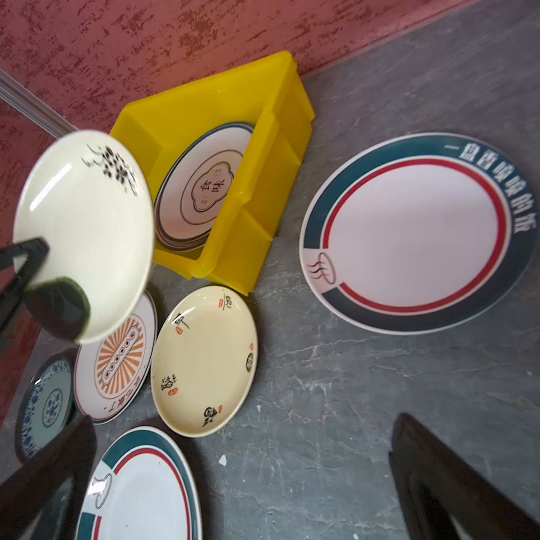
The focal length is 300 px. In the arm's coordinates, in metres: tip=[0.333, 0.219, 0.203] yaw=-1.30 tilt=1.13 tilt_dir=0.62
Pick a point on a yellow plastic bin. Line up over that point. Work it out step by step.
Yellow plastic bin: pixel (257, 94)
Spot straight below the gripper: (382, 448)
Offset right in the image: about -0.044 m
Offset up in the image: about 0.359 m
Image right, in the arm's axes = (cos(yaw), sin(yaw)) = (cos(-1.30), sin(-1.30)) = (0.267, -0.964)
Image up, in the arm's axes = (-sin(yaw), cos(yaw)) = (0.964, 0.267)
Move = offset right * image right + offset up * image up = -0.044 * (0.267, -0.964) + 0.359 * (0.964, 0.267) = (0.334, 0.138) m
Goal = tip + move = (0.333, 0.219) + (0.334, 0.138) = (0.667, 0.357) m
Length of the move = sqrt(0.334^2 + 0.138^2) = 0.361 m
Already lined up (within 0.02 m)? 0.361 >= 0.02, so no
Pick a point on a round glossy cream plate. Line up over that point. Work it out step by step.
Round glossy cream plate: pixel (205, 349)
Spot straight below the gripper: (382, 448)
Offset right in the image: about -0.176 m
Offset up in the image: about 0.100 m
Image right, in the arm's axes = (cos(yaw), sin(yaw)) = (cos(-1.30), sin(-1.30)) = (0.267, -0.964)
Image up, in the arm's axes = (-sin(yaw), cos(yaw)) = (0.964, 0.267)
Move = offset right * image right + offset up * image up = -0.176 * (0.267, -0.964) + 0.100 * (0.964, 0.267) = (0.049, 0.196) m
Goal = tip + move = (0.333, 0.219) + (0.049, 0.196) = (0.382, 0.415) m
Length of the move = sqrt(0.049^2 + 0.196^2) = 0.202 m
Already lined up (within 0.02 m)? 0.202 >= 0.02, so no
